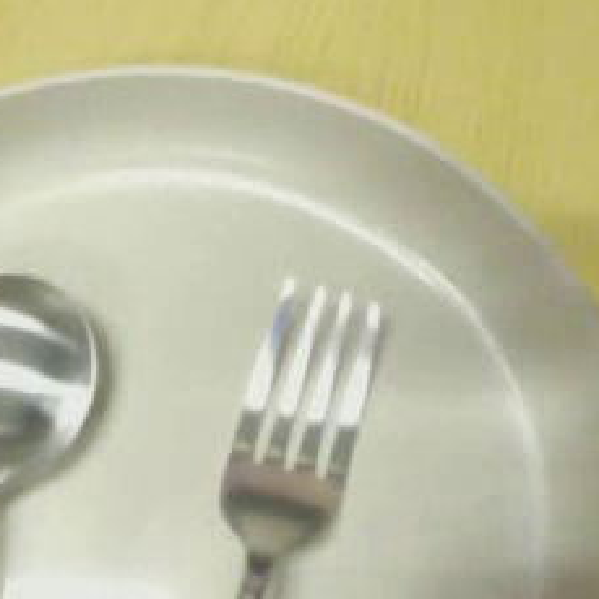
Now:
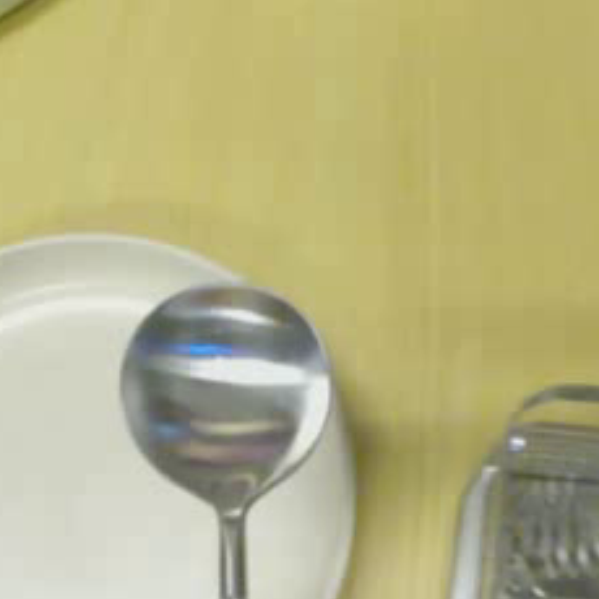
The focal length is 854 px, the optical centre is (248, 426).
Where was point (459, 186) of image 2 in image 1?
out of view
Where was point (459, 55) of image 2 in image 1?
out of view
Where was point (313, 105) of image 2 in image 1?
[542, 3]
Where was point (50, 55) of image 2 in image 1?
out of view
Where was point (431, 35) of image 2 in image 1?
out of view
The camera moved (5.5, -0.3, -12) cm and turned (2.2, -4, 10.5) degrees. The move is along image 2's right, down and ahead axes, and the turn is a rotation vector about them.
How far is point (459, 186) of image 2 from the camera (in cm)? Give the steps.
In image 1: out of view, so can't triangulate
Estimated depth ≈ 33.5 cm
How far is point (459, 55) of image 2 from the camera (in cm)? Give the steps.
In image 1: out of view, so can't triangulate
Estimated depth ≈ 36.1 cm
